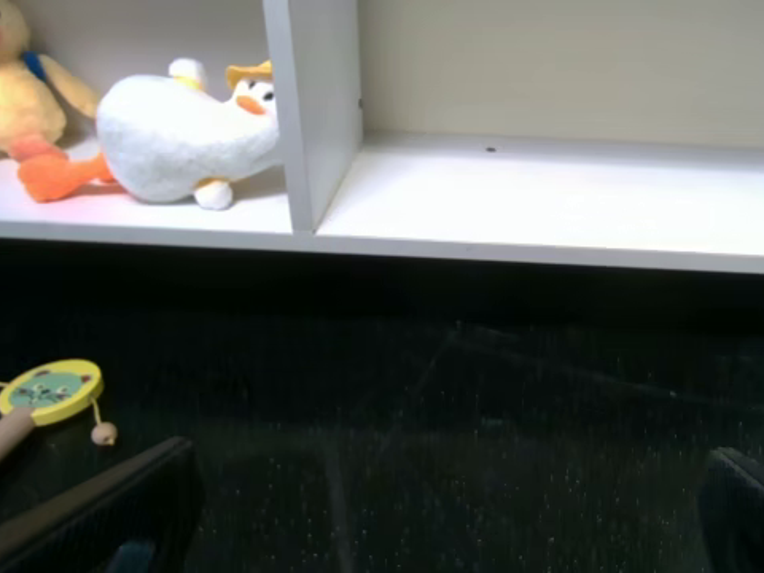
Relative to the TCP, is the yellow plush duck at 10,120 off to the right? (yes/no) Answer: no
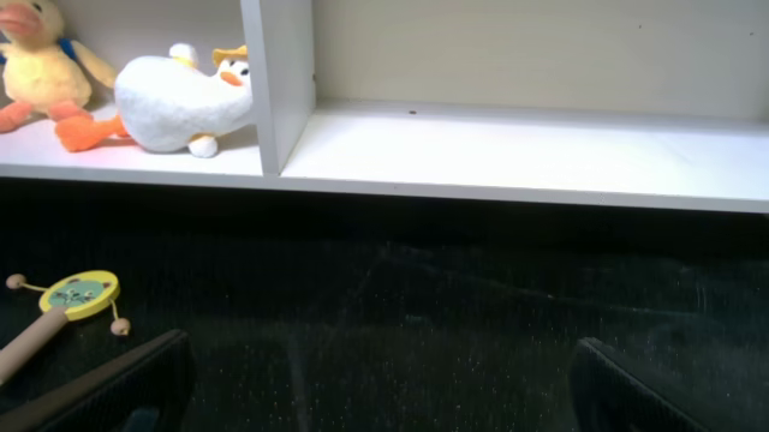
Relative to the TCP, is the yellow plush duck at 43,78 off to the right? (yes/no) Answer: no
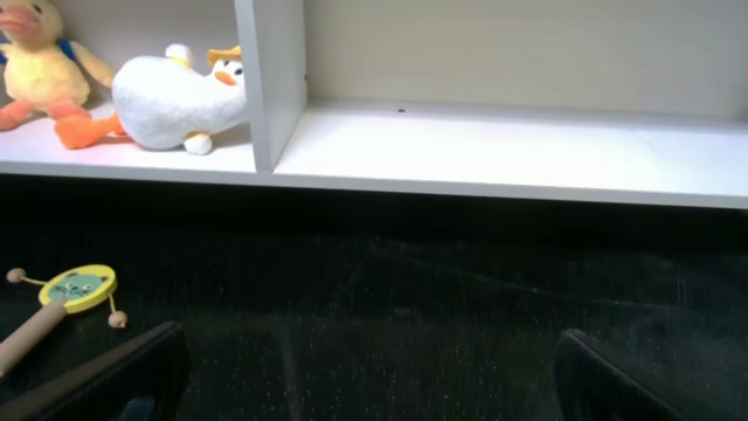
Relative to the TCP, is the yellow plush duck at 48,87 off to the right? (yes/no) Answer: no
